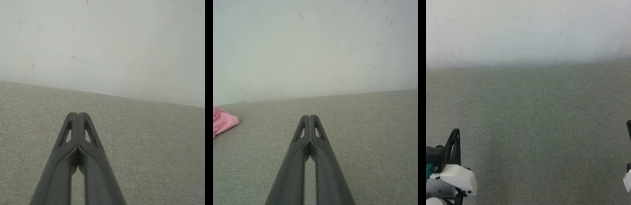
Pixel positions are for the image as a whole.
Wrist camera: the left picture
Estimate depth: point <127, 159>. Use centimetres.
about 30.4 cm
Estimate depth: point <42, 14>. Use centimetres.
about 48.3 cm
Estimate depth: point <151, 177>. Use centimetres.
about 28.7 cm
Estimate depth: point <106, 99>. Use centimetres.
about 45.9 cm
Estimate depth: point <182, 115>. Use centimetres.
about 46.4 cm
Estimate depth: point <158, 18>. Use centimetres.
about 48.9 cm
